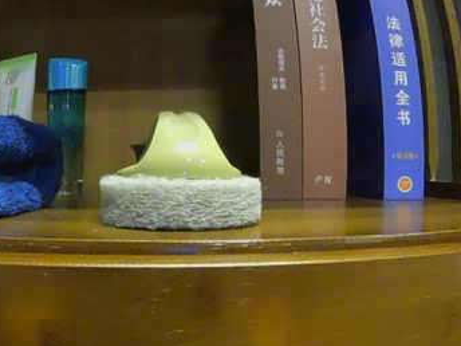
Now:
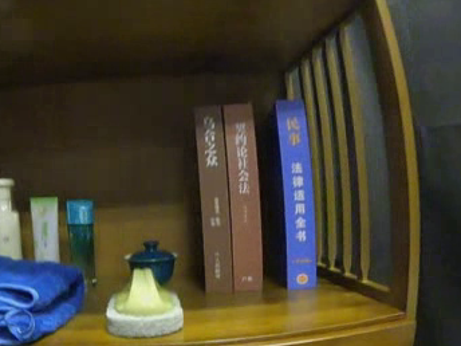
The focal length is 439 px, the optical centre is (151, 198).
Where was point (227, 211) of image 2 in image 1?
[295, 71]
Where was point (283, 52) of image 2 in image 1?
out of view
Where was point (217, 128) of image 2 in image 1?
out of view
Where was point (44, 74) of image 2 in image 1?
out of view
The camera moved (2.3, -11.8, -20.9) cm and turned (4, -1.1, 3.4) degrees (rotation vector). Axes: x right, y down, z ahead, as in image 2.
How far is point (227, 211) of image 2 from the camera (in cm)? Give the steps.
Match in image 1: (295, 71)
Lens distortion: too large to triangulate
Estimated depth ≈ 54.6 cm
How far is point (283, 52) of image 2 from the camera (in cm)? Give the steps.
Match in image 1: out of view, so can't triangulate
Estimated depth ≈ 58.9 cm
